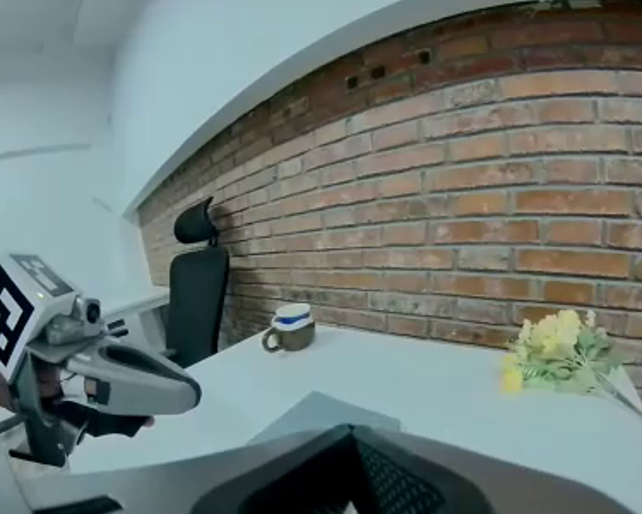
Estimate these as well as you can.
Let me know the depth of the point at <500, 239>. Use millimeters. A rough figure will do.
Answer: 459 millimeters
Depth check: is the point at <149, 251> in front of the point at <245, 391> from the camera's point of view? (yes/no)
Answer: no
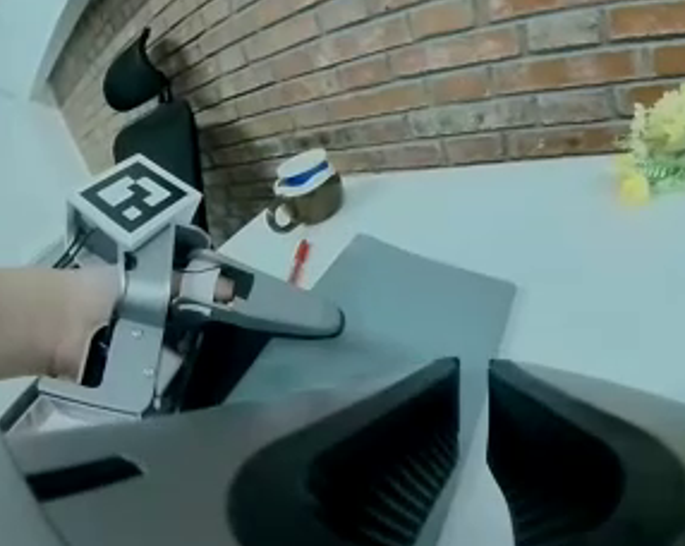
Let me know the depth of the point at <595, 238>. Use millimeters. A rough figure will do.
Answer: 276 millimeters
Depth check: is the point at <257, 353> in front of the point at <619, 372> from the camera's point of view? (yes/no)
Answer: no
